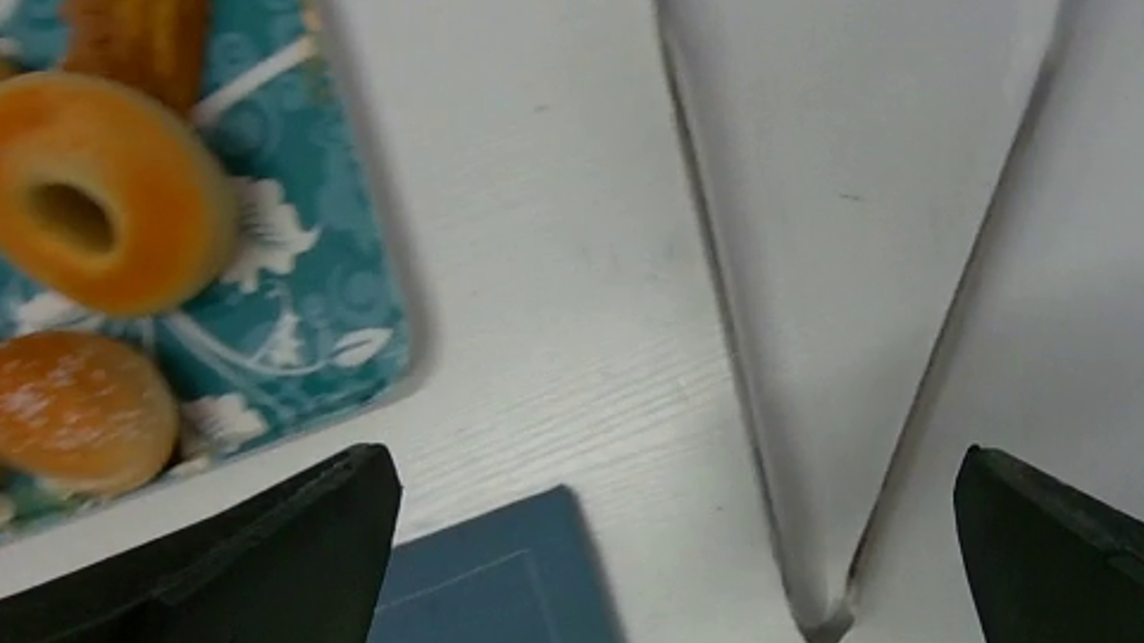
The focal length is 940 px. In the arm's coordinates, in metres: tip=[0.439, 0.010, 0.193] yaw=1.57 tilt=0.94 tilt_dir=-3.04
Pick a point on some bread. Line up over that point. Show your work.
Bread: at (91, 184)
Spot straight below the gripper: (756, 434)
Error right in the image ≈ -0.223 m
Error up in the image ≈ 0.088 m
Image right, in the arm's axes = (cos(yaw), sin(yaw)) = (cos(1.57), sin(1.57)) = (0.001, 1.000)
Image up, in the arm's axes = (-sin(yaw), cos(yaw)) = (-1.000, 0.001)
Move = error right × image right + error up × image up = -0.223 × (0.001, 1.000) + 0.088 × (-1.000, 0.001) = (-0.088, -0.223) m
Goal = tip + move = (0.439, 0.010) + (-0.088, -0.223) = (0.351, -0.213) m
Length of the move = √((-0.088)² + (-0.223)²) = 0.240 m
Lined up before moving (within 0.02 m)? 0.240 ≥ 0.02, so no
